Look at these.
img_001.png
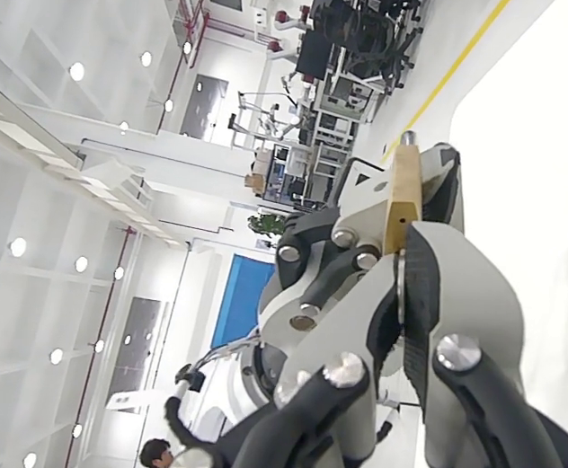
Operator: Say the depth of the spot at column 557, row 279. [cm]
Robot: 34.8 centimetres
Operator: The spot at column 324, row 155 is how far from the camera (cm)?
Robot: 632.0 centimetres
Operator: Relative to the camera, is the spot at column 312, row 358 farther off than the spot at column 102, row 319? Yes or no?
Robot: No
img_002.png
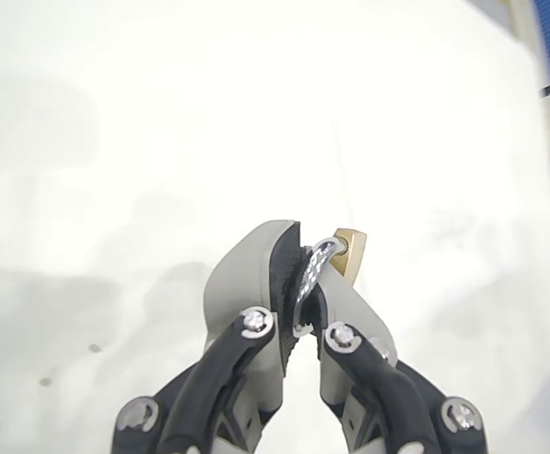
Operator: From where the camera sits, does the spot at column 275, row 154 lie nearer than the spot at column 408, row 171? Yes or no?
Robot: Yes
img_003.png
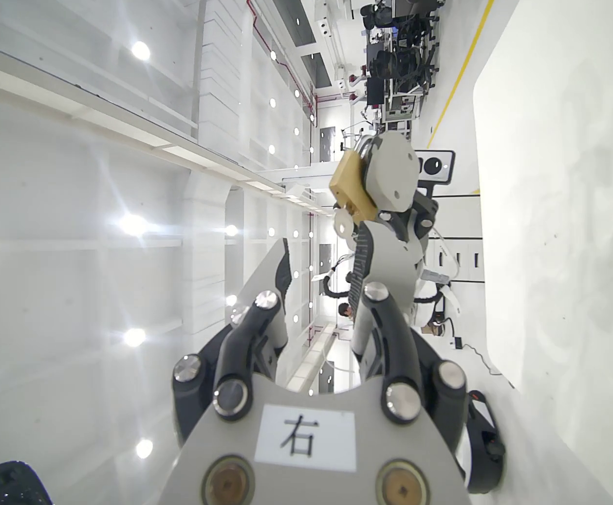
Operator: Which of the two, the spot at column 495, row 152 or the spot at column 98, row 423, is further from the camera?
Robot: The spot at column 98, row 423
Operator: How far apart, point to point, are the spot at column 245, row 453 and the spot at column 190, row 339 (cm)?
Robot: 455.3 centimetres
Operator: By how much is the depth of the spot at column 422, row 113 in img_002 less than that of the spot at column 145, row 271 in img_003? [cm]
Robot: 297.5 centimetres
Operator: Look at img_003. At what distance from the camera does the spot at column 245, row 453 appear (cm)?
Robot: 6.2 centimetres
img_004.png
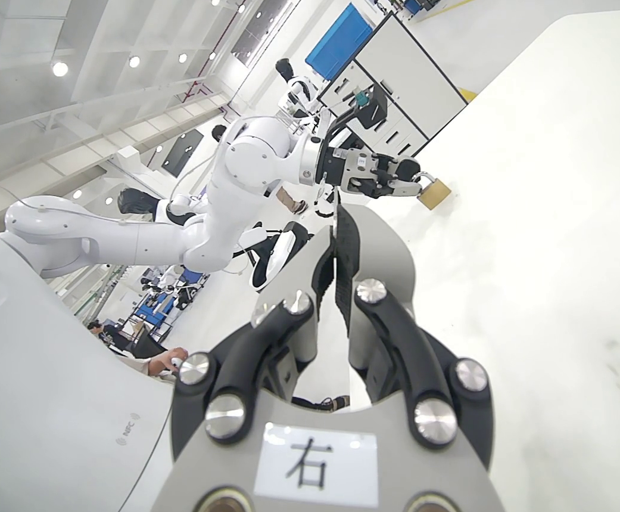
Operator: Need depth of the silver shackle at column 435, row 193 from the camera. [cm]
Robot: 44.0 centimetres
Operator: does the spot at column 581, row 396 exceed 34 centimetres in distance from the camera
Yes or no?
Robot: No
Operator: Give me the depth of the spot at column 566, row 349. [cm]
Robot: 20.9 centimetres
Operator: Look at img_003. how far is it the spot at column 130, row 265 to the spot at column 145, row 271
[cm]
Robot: 25.4 centimetres
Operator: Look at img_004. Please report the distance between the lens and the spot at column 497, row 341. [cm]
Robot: 26.0 centimetres
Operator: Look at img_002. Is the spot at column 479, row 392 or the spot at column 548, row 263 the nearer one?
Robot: The spot at column 479, row 392
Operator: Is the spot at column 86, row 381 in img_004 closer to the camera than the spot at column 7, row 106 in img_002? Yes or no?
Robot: No
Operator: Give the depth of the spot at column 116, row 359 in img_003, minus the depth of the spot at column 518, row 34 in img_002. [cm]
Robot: 44.8 centimetres
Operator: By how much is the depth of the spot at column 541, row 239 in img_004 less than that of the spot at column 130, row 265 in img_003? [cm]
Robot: 281.1 centimetres
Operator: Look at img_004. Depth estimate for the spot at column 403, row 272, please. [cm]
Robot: 10.7 centimetres
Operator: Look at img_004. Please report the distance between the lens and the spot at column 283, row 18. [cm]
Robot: 564.4 centimetres
